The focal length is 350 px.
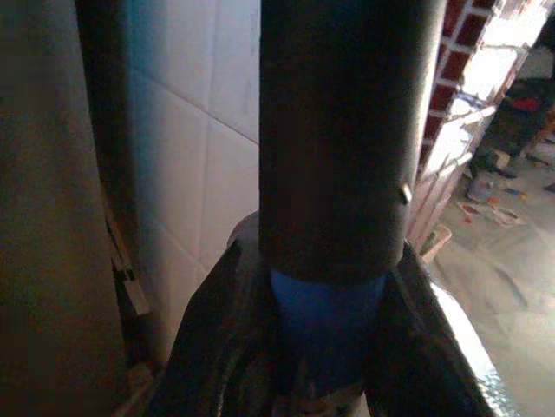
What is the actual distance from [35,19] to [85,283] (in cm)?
33.6

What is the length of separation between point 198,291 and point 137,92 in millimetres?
467

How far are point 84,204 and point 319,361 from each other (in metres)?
0.44

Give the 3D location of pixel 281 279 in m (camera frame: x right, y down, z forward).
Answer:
(0.001, 0.013, 0.062)

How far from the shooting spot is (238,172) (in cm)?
36.2

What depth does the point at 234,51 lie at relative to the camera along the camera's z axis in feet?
1.02

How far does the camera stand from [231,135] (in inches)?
13.81

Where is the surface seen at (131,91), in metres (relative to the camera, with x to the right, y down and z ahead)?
(-0.200, -0.153, 0.480)

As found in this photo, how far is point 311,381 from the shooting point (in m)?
0.07

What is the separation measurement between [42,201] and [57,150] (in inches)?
2.45

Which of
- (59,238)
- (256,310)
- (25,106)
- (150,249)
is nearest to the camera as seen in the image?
(256,310)

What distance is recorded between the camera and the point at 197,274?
0.52 m

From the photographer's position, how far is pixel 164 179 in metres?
0.49

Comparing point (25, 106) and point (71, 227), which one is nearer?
point (25, 106)

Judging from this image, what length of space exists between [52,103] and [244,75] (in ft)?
0.64

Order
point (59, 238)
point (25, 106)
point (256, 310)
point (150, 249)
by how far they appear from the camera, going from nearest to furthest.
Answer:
point (256, 310) < point (25, 106) < point (59, 238) < point (150, 249)

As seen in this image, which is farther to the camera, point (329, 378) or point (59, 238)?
point (59, 238)

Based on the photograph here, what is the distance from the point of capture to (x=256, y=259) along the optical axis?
0.218 feet

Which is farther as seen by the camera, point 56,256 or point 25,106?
point 56,256

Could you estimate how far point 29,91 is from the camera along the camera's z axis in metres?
0.33

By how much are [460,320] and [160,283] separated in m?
0.63

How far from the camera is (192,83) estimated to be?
0.37 meters

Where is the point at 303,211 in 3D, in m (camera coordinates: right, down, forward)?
(0.004, 0.001, 0.056)
